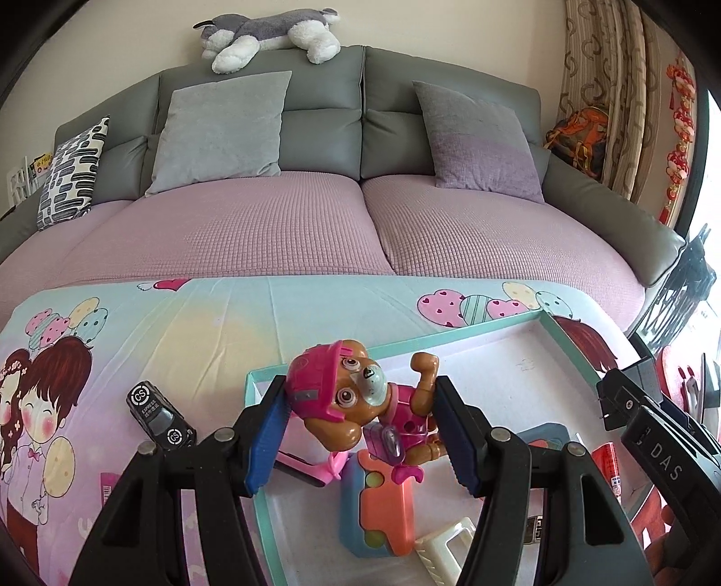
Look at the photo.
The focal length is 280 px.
* **est. distance the orange-and-blue block at (383, 514) to the black toy car at (157, 416):** 16.2cm
* **the teal-rimmed tray at (487, 325) camera depth:** 23.1cm
* **the orange-and-blue block at (383, 514) distance from lens:** 12.1cm
* **deeper object, the black toy car at (157, 416) vs the pink helmet at (314, 379):** the black toy car
